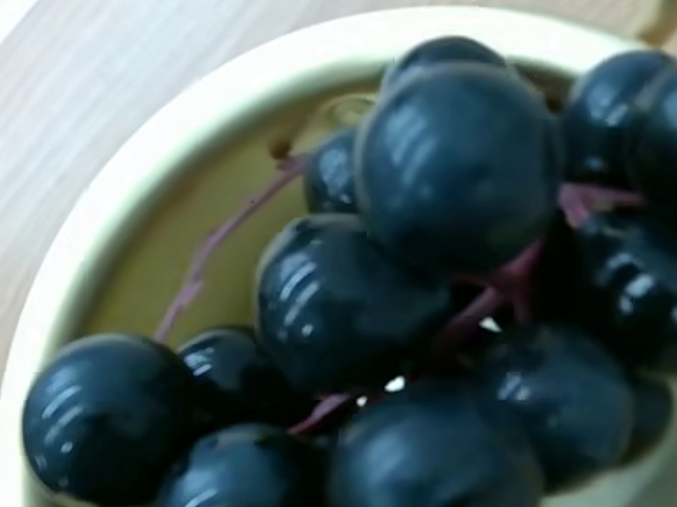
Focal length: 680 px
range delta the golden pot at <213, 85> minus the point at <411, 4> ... -7 centimeters
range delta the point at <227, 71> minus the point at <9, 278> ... -11 centimeters
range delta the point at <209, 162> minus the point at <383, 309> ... 6 centimeters
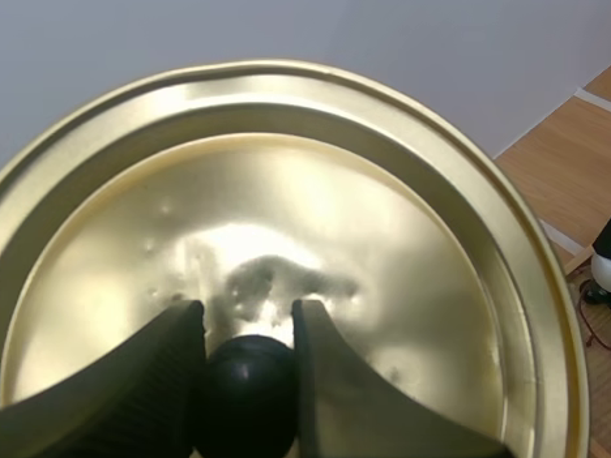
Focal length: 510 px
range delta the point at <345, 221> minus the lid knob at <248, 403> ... 3 centimeters
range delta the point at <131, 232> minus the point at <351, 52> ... -24 centimeters
